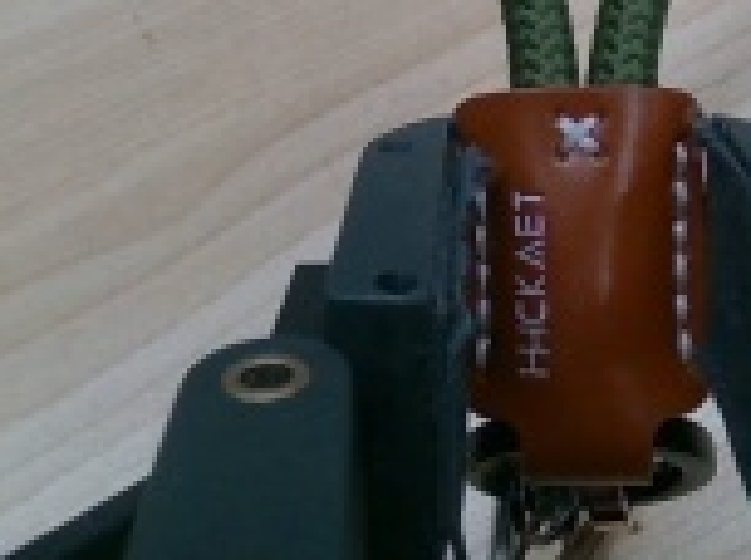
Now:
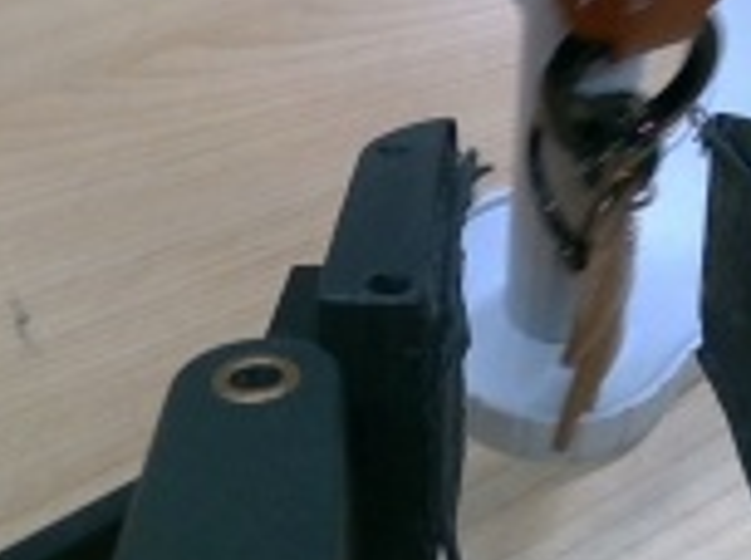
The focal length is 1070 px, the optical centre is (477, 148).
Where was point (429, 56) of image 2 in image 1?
out of view
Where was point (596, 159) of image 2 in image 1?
moved
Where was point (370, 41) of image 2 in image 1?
out of view
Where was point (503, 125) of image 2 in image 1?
out of view
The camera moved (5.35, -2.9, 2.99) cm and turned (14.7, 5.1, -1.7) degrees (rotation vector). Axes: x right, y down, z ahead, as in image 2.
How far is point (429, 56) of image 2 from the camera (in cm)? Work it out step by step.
Same point in image 1: out of view, so can't triangulate
Depth ≈ 28.3 cm
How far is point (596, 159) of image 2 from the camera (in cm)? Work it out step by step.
Same point in image 1: it moved, so can't triangulate
Depth ≈ 15.1 cm
